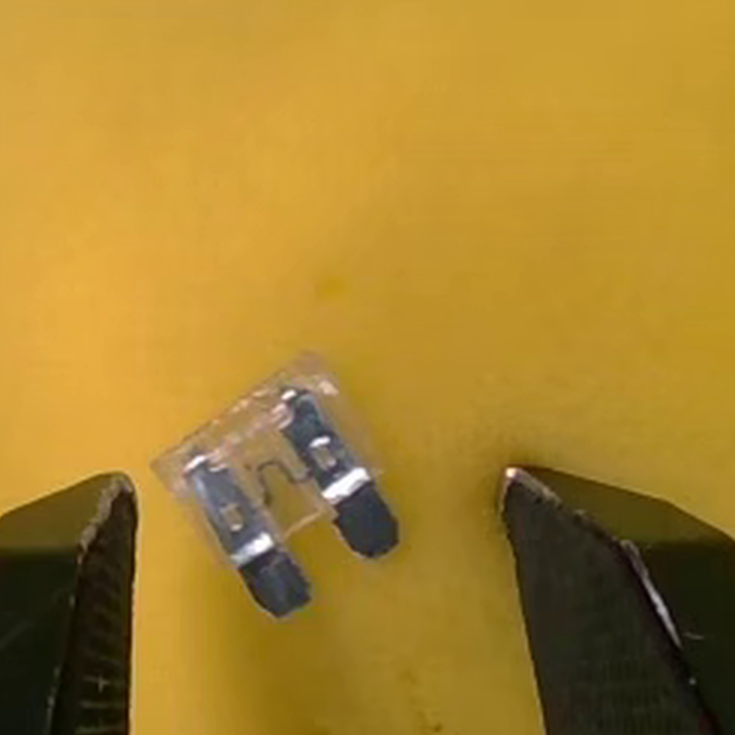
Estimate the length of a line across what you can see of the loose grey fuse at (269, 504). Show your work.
Actual size ~ 1.6 cm
Endpoints: (213, 541), (357, 449)
Apparent size = sqrt((357 - 213)**2 + (541 - 449)**2) = 171 px
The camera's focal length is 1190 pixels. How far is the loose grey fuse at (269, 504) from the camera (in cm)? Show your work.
Depth = focal length * actual size / apparent size = 1190 * 1.6 / 171 = 11.1 cm
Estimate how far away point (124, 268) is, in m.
0.121
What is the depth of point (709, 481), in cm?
9.4
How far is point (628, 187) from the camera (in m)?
0.099
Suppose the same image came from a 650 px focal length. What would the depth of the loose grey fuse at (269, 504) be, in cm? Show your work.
Depth = focal length * actual size / apparent size = 650 * 1.6 / 171 = 6.1 cm
